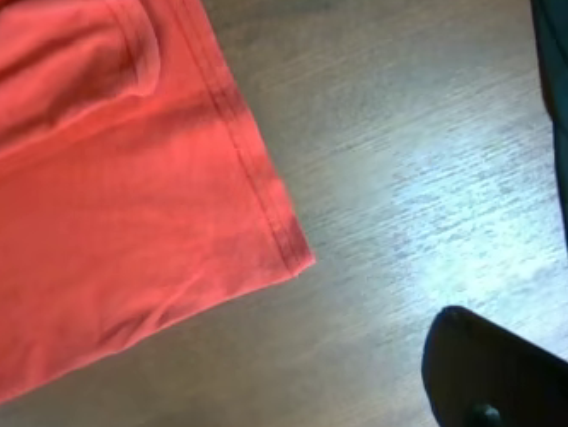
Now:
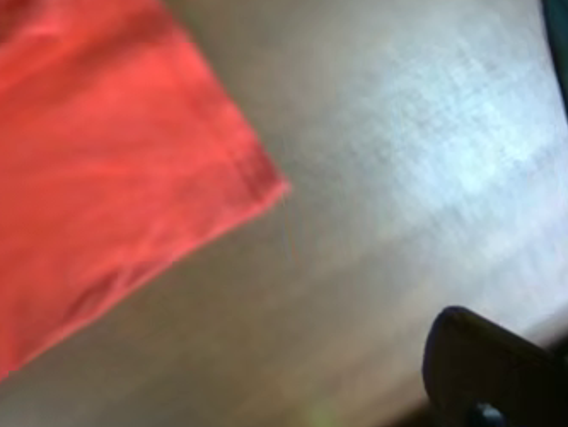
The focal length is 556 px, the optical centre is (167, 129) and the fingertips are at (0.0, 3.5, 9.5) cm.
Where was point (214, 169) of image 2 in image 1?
[253, 234]
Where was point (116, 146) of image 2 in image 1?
[175, 199]
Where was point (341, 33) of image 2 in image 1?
[382, 139]
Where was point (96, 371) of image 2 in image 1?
[112, 400]
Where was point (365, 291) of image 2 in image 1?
[366, 369]
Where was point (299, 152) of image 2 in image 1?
[329, 234]
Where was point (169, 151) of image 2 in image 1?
[218, 211]
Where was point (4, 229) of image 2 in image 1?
[62, 254]
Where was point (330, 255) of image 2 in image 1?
[340, 330]
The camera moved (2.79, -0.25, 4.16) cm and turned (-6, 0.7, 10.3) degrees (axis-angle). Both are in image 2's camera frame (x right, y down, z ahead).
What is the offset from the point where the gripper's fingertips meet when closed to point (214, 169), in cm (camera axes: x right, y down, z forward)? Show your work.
Match in image 1: (253, 234)
Lens distortion: small
Corrected for the turn = (253, 234) rotated by (6, -0.7, -10.3) degrees = (257, 159)
Parallax in x = 257 - 214 = 43 px
Pixels from centre = 257 - 167 = 90 px
Depth = (focal length × move right - pixels from centre × move ahead) / parallax = (556 × 2.79 - 90 × 4.16) / 43 = (1551.24 - 374.4) / 43 = 1176.84 / 43 = 27.4 cm
Right of the camera = (x - centre x) × depth / focal length = (214 - 167) × 27.4 / 556 = 2.3 cm
Down from the camera = (y - centre y) × depth / focal length = (169 - 129) × 27.4 / 556 = 2.0 cm
From the fingertips = (right, down, depth) - fingertips = (2.3, 2.0, 27.4) - (0.0, 3.5, 9.5) = (2.3, -1.5, 17.9) cm
Between the fingers? no
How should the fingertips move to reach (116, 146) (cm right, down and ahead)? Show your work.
Match in image 1: (175, 199)
Lens distortion: small
Corrected for the turn = (175, 199) rotated by (6, -0.7, -10.3) degrees = (175, 139)
Parallax in x = 175 - 116 = 59 px
Pixels from centre = 175 - 167 = 8 px
Depth = (focal length × move right - pixels from centre × move ahead) / parallax = (556 × 2.79 - 8 × 4.16) / 59 = (1551.24 - 33.28) / 59 = 1517.96 / 59 = 25.7 cm
Right of the camera = (x - centre x) × depth / focal length = (116 - 167) × 25.7 / 556 = -2.4 cm
Down from the camera = (y - centre y) × depth / focal length = (146 - 129) × 25.7 / 556 = 0.8 cm
From the fingertips = (right, down, depth) - fingertips = (-2.4, 0.8, 25.7) - (0.0, 3.5, 9.5) = (-2.4, -2.7, 16.2) cm
Between the fingers? no
